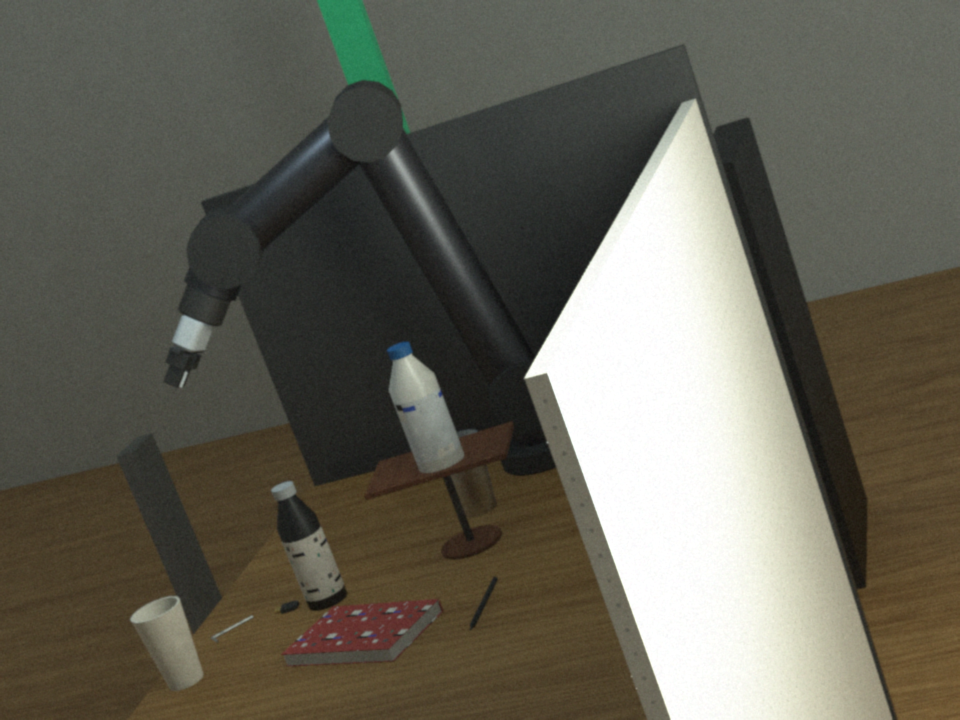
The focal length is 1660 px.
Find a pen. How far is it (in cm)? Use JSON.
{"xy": [483, 602], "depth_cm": 201.9}
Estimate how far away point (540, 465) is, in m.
2.402
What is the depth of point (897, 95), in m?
5.075
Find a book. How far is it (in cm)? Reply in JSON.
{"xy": [363, 633], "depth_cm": 202.6}
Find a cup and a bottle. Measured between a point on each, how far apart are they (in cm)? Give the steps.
Cup: pixel (169, 641), depth ≈ 208.3 cm
Bottle: pixel (307, 550), depth ≈ 217.4 cm
Gap in the image plane ≈ 19.3 cm
Depth gap = 217.4 - 208.3 = 9.1 cm
Distance = sqrt(gap in the image plane^2 + depth gap^2) = sqrt(19.3^2 + 9.1^2) = 21.3 cm
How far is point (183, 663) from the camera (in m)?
2.096
